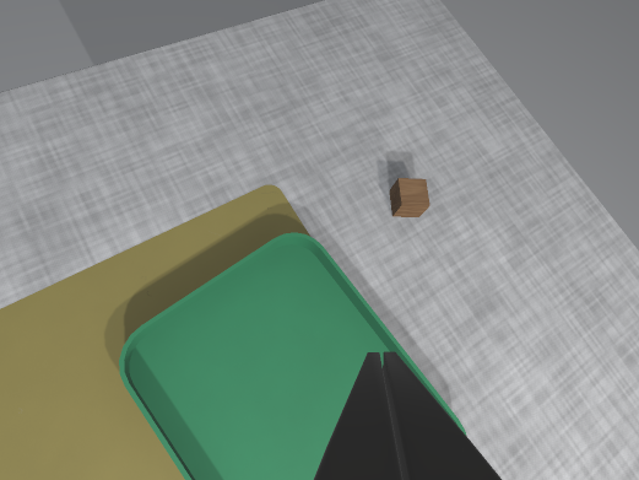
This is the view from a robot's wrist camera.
I'd like the distance from the camera to the block at (409, 198). Use mm.
378 millimetres.
Let me know the depth of the point at (497, 84). Use mm.
471 millimetres.
For this image, determine the depth of the tray at (256, 379). Use mm.
333 millimetres.
Depth reading at the point at (563, 9) in mm?
1663 millimetres.
